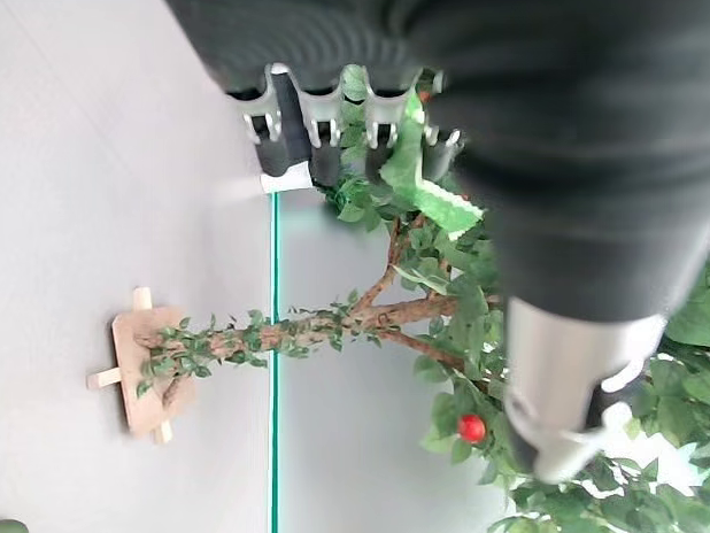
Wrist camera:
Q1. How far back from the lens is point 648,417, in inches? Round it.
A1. Approx. 16 inches.

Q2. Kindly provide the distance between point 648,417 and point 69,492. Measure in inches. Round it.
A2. Approx. 27 inches.

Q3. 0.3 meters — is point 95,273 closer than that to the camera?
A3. Nope.

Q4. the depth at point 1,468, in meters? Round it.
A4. Approx. 0.34 meters.

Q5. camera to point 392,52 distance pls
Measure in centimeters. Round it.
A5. Approx. 7 centimeters.

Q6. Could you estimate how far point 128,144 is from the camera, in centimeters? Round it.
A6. Approx. 66 centimeters.

